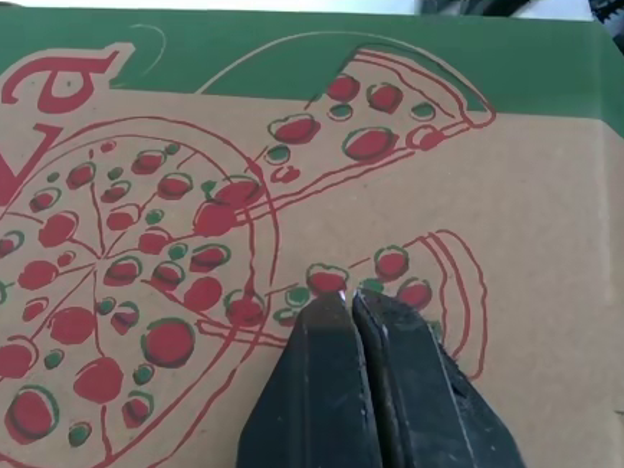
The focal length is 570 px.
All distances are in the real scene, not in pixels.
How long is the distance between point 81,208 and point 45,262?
17mm

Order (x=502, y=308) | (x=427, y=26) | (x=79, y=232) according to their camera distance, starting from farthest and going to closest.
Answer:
1. (x=427, y=26)
2. (x=79, y=232)
3. (x=502, y=308)

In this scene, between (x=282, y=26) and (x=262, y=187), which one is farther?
(x=282, y=26)

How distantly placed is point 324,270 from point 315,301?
1.8cm

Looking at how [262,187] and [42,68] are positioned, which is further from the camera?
[42,68]

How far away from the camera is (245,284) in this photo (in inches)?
4.57

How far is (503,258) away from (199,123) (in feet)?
0.28

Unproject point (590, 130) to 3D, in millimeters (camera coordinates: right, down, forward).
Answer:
(64, -24, 131)

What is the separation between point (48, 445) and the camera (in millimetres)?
99

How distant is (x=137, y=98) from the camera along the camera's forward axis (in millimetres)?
163

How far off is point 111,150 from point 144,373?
0.228ft

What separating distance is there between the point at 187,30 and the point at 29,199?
7.6 centimetres

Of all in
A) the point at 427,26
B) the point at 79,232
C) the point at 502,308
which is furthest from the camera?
the point at 427,26

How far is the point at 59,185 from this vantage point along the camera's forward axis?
0.14 metres

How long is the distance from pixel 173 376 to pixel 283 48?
4.14 inches

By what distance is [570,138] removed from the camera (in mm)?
130

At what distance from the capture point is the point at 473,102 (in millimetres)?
142

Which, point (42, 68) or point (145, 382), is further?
point (42, 68)

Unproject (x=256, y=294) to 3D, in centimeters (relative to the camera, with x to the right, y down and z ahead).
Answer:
(-1.1, 1.2, 11.4)

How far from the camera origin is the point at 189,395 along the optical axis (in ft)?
0.33

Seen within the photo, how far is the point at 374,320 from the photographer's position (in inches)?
3.43

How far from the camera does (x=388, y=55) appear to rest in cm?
15.9

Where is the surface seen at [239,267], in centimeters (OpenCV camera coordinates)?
(-1.5, 0.7, 11.9)
